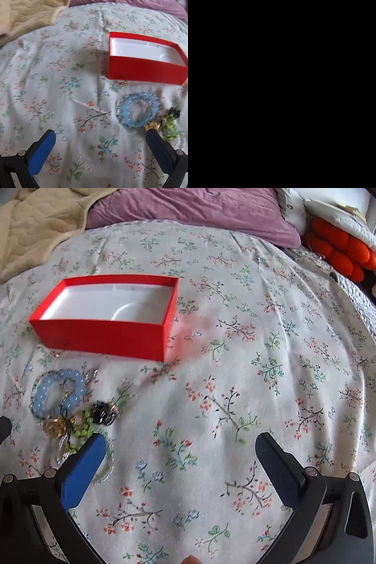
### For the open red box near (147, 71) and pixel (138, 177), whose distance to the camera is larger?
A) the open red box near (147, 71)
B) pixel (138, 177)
A

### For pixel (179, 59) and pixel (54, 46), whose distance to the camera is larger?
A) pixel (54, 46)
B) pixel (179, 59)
A

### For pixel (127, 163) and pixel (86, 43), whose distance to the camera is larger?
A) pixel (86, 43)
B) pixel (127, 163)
A

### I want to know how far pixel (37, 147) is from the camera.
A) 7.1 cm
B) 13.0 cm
A

